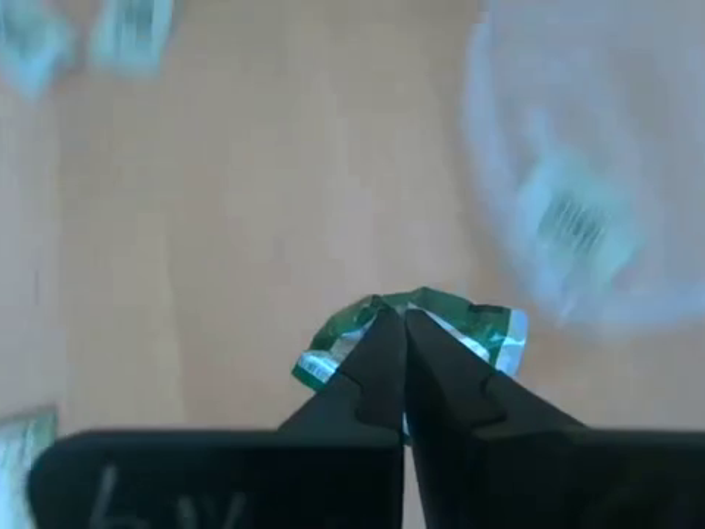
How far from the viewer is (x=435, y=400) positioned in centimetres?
7.2

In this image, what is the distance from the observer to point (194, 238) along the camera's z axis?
0.22 metres

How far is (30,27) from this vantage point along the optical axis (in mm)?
248

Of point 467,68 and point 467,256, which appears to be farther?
point 467,68

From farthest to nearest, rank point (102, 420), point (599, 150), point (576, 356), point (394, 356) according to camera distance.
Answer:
1. point (599, 150)
2. point (576, 356)
3. point (102, 420)
4. point (394, 356)

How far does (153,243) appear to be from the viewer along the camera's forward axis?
22.0 cm

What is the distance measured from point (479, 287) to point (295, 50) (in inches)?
6.22

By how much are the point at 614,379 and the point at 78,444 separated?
231mm

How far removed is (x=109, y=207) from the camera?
224mm

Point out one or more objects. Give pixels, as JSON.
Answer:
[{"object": "crumpled green-and-white sachet", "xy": [478, 324]}]

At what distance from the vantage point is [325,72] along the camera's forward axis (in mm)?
253

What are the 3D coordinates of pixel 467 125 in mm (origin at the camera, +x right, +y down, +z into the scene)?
(60, -72, 248)

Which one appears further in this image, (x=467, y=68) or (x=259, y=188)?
(x=467, y=68)

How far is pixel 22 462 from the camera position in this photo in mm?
189

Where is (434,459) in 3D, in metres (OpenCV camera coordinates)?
(0.013, 0.031, 0.075)

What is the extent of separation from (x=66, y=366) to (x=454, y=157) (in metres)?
0.20

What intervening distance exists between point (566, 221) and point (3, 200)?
0.886 ft

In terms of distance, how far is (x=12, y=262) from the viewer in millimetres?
213
